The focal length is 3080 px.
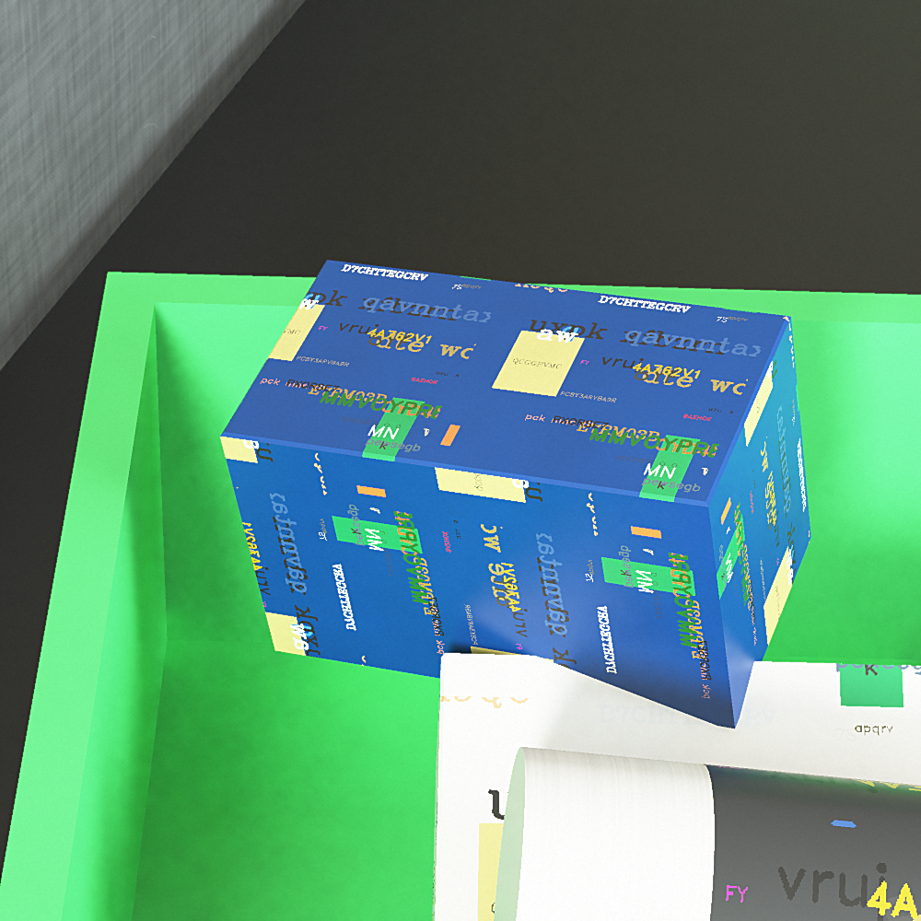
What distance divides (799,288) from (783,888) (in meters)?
0.431

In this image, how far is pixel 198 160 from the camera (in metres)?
1.097

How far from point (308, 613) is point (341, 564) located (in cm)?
2.3

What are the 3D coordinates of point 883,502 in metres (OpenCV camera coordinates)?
(0.117, 0.012, 0.852)

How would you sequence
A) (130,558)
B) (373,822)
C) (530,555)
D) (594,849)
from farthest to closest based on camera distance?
1. (373,822)
2. (130,558)
3. (530,555)
4. (594,849)

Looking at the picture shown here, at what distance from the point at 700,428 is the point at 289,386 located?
100 millimetres

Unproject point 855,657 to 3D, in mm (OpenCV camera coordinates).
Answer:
(113, 57, 886)

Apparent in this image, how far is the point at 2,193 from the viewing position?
3.282ft

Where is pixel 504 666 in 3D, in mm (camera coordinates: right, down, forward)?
(10, 49, 727)

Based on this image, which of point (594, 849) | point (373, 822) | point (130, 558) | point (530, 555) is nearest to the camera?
point (594, 849)

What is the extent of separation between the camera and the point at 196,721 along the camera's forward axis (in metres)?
0.856

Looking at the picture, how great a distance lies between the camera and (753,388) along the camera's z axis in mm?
700

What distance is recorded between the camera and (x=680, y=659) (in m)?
0.711

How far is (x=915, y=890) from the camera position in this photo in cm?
64.3

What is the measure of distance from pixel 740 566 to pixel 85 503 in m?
0.160

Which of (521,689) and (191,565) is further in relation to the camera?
(191,565)

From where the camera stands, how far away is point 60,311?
1.019 meters

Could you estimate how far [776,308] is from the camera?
0.819 meters

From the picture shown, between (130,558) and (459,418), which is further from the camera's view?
(130,558)

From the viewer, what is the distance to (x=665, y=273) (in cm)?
104.8

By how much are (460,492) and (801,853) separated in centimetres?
11.7

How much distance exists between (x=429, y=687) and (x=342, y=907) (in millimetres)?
90

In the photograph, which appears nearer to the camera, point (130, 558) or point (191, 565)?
point (130, 558)
